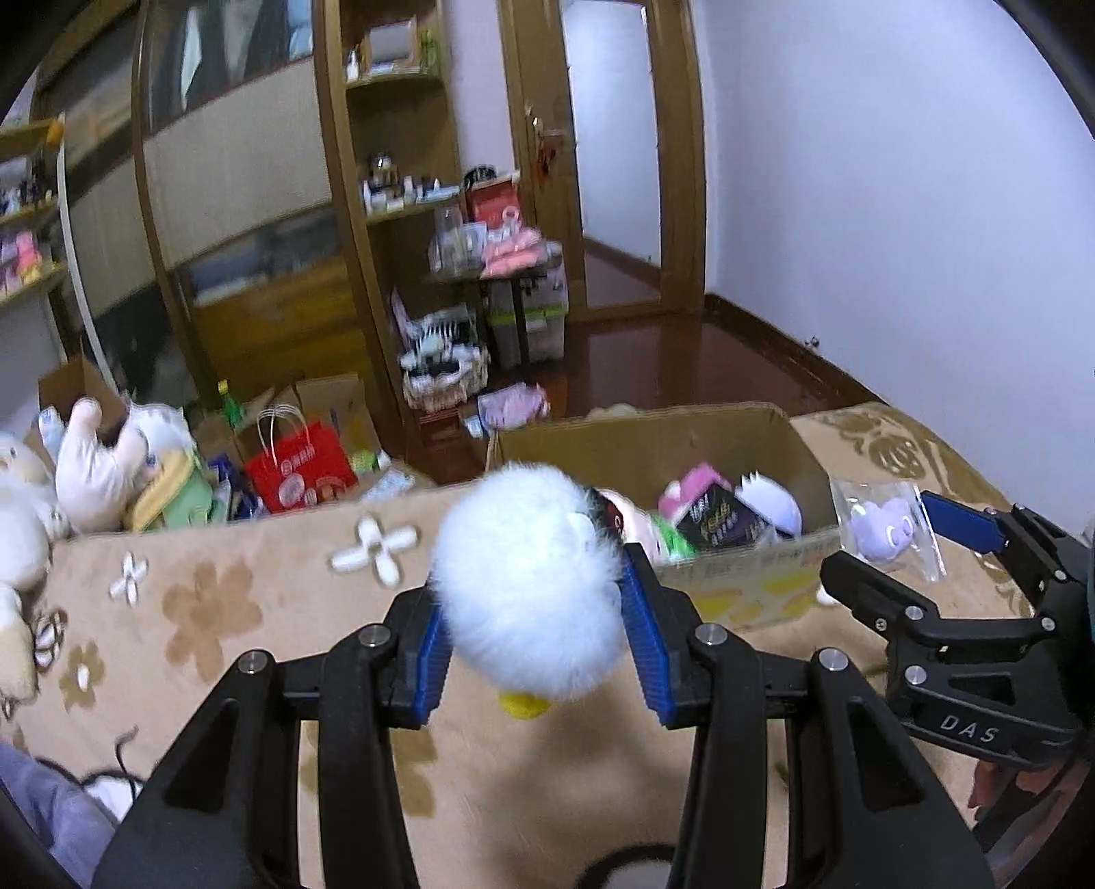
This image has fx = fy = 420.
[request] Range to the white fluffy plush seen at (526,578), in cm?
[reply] 8.5
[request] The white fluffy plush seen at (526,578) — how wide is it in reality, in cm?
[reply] 4.2
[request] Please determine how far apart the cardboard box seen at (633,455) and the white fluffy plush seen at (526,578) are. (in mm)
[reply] 276
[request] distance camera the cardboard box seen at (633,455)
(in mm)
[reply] 349
